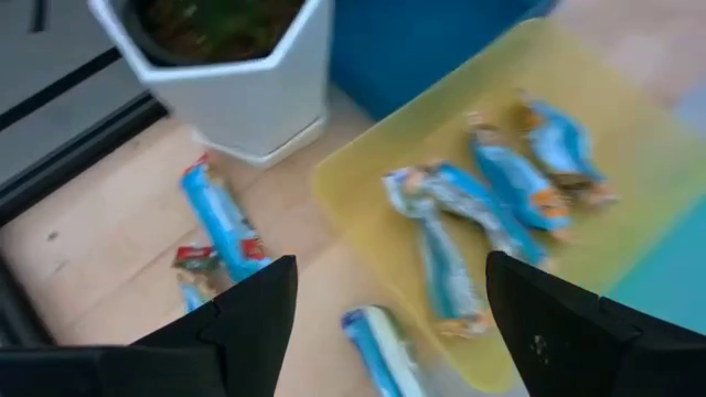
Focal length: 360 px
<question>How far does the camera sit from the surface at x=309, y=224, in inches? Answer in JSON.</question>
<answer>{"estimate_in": 12.1}</answer>
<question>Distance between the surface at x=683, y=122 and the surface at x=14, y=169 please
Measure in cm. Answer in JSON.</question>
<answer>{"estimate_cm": 62.8}</answer>
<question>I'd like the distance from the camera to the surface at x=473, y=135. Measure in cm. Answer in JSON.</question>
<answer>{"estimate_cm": 31.3}</answer>
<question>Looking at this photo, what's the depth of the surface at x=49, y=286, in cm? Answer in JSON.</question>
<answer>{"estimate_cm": 28.8}</answer>
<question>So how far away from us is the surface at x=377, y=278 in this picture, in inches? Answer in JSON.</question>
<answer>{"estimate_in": 11.5}</answer>
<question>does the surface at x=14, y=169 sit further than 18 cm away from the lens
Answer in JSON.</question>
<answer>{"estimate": true}</answer>
